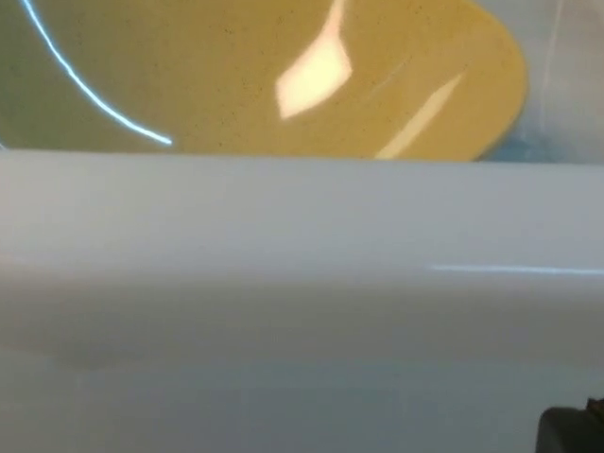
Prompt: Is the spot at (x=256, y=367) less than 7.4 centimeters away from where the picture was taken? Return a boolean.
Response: False

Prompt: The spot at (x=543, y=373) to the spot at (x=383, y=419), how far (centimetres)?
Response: 3.4 centimeters

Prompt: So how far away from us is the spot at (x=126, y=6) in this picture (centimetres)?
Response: 36.8 centimeters

